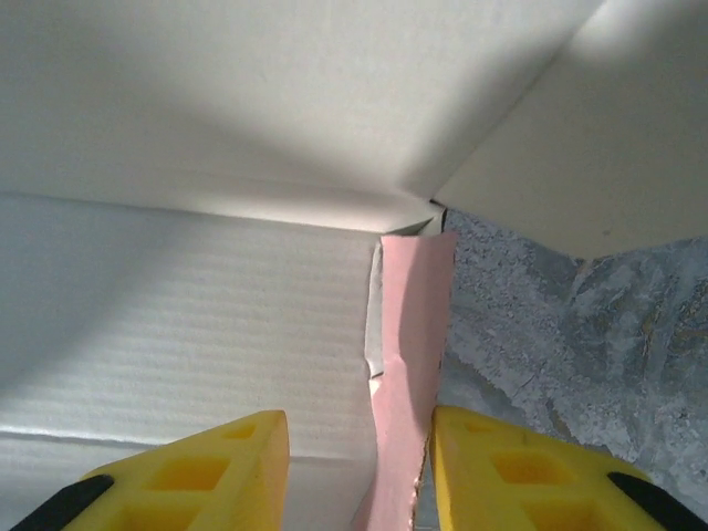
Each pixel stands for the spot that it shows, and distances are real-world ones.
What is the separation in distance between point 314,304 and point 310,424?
1.63 inches

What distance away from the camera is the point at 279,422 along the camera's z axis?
8.5 centimetres

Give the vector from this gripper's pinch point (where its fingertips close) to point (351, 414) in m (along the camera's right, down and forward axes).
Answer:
(-0.003, 0.016, 0.056)

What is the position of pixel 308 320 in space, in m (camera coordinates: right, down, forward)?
(-0.016, 0.019, 0.148)

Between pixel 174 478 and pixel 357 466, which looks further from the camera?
pixel 357 466

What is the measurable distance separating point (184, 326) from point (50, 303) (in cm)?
4.5

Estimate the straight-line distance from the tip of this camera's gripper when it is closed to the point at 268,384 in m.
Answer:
0.063

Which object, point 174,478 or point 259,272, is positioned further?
point 259,272

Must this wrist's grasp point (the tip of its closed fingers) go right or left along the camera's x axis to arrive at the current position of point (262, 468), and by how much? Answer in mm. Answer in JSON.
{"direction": "left", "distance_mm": 17}

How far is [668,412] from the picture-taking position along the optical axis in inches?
6.19

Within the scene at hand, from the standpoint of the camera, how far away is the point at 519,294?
153mm

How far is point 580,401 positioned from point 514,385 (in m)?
0.025

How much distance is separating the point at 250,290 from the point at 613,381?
13.4 centimetres

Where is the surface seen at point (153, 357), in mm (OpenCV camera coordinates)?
(-68, 31, 145)

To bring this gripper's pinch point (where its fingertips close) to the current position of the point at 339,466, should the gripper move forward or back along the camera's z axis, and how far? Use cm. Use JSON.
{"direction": "forward", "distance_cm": 5.6}

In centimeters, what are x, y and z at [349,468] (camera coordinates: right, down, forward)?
(-0.2, 7.0, 14.9)

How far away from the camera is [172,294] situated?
0.145 meters

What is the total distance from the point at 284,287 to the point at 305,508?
0.077 metres

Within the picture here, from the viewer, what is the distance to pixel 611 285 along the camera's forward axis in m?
0.156

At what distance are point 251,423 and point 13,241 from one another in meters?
0.117

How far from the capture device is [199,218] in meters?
0.146

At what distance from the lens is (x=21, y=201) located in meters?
0.142

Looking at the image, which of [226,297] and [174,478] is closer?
[174,478]

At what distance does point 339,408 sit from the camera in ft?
0.490

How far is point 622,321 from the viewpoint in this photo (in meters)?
0.156
